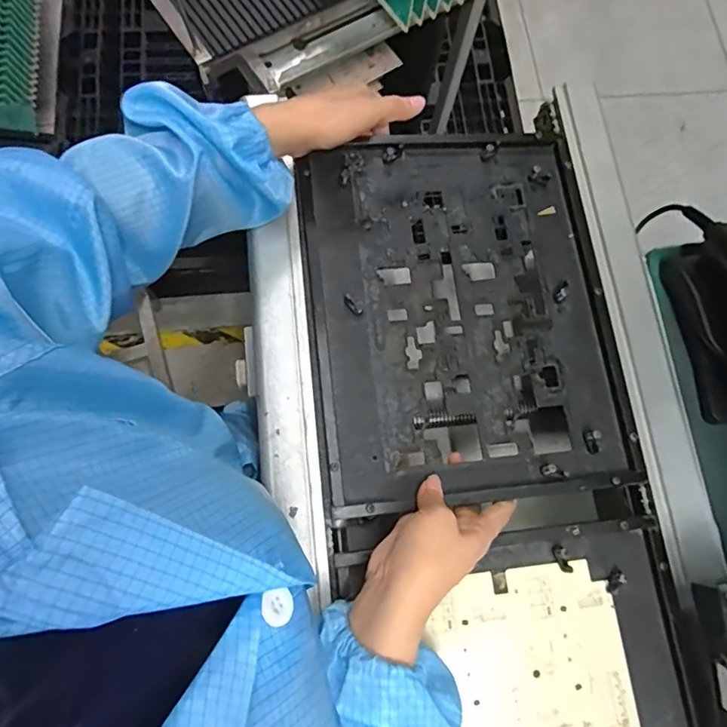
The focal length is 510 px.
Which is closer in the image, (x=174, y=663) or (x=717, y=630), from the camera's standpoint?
(x=174, y=663)

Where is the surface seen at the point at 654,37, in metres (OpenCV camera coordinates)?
(0.802, -0.897, 1.409)

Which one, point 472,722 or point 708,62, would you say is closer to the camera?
point 472,722

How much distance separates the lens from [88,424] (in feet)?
0.79

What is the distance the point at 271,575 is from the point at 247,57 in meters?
0.55

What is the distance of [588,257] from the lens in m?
0.49

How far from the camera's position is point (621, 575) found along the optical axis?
415 mm

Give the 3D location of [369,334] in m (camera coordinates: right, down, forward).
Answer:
(0.006, -0.026, 0.454)

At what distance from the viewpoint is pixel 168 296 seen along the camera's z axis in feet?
3.91

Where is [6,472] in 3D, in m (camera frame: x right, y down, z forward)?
(-0.146, 0.045, 0.209)

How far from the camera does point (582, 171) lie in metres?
0.51

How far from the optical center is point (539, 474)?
1.422 feet

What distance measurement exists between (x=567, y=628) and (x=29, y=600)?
0.39 metres

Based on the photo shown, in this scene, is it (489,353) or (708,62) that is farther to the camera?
(708,62)

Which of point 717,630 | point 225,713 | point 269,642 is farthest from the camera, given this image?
point 717,630

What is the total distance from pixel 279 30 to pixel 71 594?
58.0 cm

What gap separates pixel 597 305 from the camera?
18.49 inches

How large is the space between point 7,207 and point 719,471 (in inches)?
23.20

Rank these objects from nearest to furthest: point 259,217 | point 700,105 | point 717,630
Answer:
point 717,630 → point 259,217 → point 700,105

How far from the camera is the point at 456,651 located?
0.40 metres

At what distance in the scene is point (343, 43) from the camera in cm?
57.7

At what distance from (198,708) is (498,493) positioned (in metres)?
0.28

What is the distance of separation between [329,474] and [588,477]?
220 millimetres
